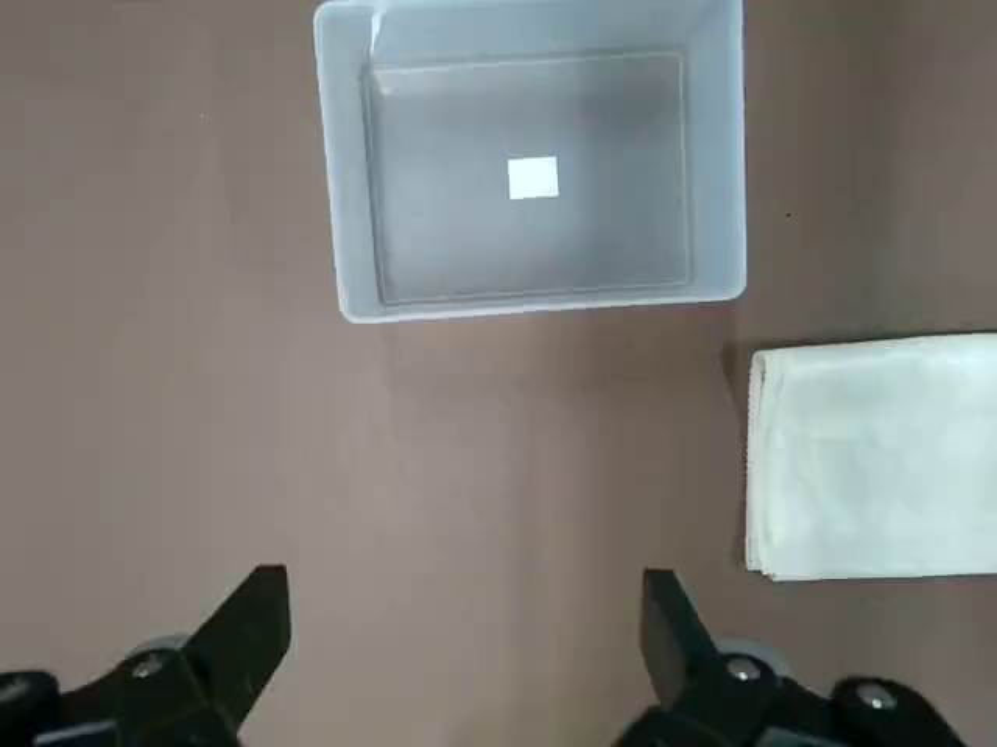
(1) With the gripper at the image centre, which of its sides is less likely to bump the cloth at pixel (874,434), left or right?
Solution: left
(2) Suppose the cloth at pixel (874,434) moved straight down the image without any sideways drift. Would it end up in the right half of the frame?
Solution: yes
